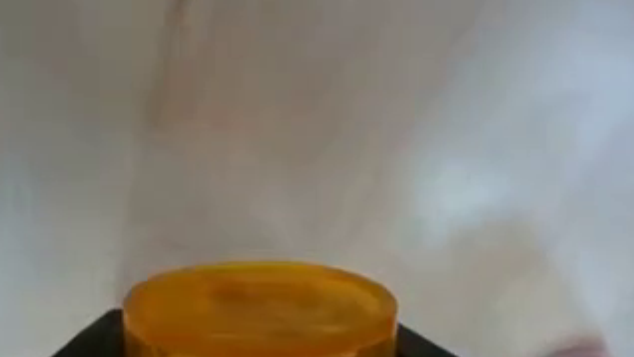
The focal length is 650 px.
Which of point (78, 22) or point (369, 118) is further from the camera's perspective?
point (369, 118)

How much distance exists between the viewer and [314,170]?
4.64 inches

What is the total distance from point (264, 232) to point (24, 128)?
52 mm

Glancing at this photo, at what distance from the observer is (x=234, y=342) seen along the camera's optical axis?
78mm

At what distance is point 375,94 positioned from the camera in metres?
0.108

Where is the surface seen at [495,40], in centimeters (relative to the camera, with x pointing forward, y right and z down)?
(10.8, 2.7, -2.1)

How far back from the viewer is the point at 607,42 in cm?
11.5

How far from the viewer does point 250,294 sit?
9.7cm

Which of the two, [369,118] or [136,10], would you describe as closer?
[136,10]

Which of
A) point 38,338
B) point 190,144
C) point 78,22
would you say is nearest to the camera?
point 78,22

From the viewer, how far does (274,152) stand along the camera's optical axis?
0.366 feet

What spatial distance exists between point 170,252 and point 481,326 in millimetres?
99

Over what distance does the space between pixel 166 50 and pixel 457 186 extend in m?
0.068

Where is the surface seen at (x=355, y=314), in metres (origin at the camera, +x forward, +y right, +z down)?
(0.093, 0.005, 0.019)

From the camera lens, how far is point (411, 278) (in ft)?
0.512

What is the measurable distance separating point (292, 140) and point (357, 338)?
39mm

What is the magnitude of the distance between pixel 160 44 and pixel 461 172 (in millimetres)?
66

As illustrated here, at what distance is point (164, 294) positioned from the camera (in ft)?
0.305

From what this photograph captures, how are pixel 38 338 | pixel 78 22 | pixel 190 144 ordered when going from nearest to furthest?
pixel 78 22 → pixel 190 144 → pixel 38 338

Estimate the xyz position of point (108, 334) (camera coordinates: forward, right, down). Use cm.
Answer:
(8.7, -3.0, 2.2)

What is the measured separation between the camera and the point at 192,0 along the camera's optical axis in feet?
0.283

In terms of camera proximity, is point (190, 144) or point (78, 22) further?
point (190, 144)

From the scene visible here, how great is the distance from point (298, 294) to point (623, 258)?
11.0 cm
